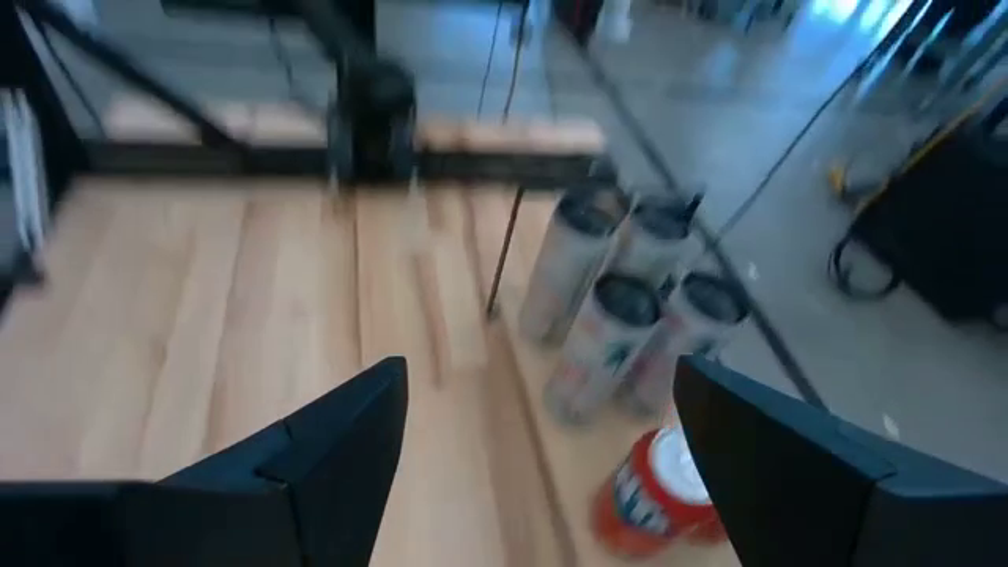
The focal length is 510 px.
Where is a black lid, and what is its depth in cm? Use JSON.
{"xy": [627, 300], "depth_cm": 37.7}
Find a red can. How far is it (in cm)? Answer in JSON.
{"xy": [652, 506], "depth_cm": 33.2}
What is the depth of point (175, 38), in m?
2.497
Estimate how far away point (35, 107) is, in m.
0.552
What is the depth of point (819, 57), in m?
4.029
